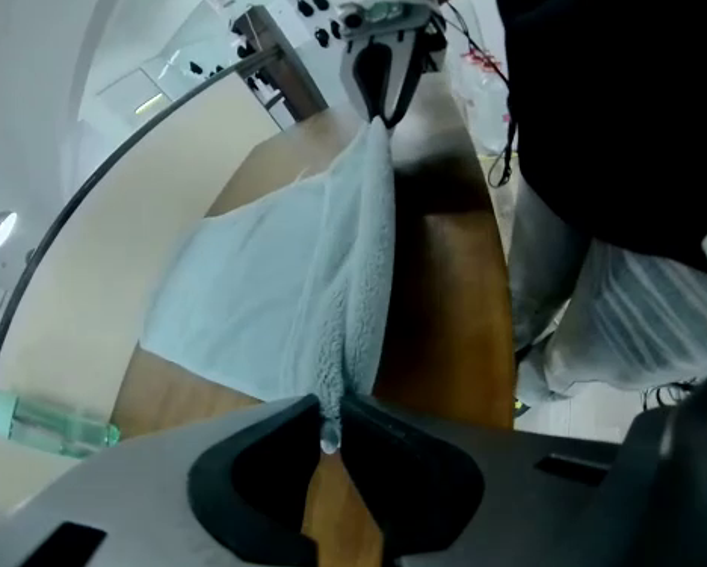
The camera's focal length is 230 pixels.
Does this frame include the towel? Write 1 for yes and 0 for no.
1

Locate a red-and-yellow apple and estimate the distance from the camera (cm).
I'd need a view that shows the red-and-yellow apple, and this one doesn't.

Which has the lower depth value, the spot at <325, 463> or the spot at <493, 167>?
The spot at <325, 463>, by the look of it.

